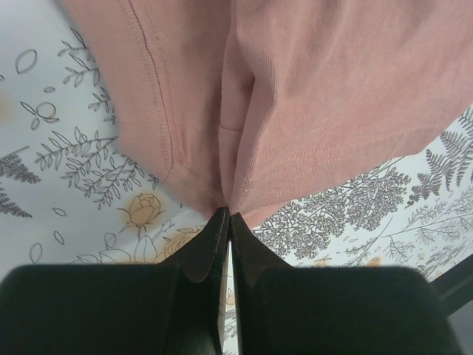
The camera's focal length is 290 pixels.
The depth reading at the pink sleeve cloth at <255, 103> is 127 millimetres.
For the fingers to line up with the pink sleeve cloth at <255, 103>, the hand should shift 12 millimetres right.
